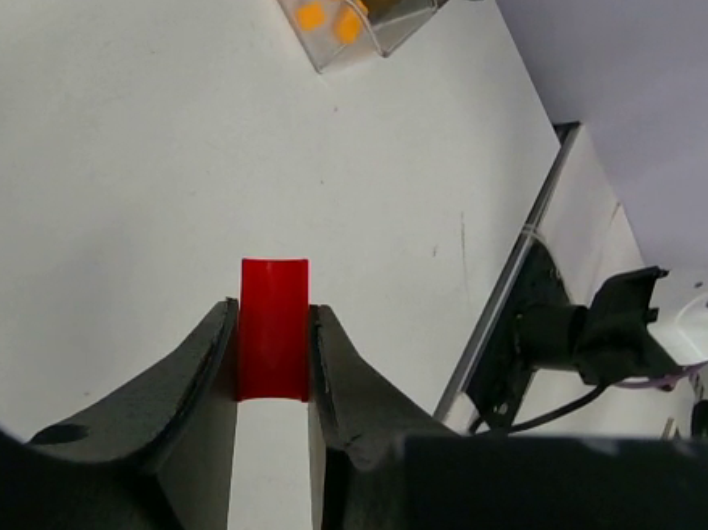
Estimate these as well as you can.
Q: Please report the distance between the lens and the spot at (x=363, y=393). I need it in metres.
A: It's 0.093 metres away.
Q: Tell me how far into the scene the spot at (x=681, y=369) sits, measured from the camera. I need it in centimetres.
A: 52.4 centimetres, roughly.
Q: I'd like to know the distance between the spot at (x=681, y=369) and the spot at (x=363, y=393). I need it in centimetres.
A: I'd say 50.6 centimetres.
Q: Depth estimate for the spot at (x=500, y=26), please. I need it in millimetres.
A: Maybe 652 millimetres.
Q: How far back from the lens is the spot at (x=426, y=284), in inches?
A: I'd estimate 21.3 inches.
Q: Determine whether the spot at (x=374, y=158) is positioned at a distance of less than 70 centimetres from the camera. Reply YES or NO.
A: YES
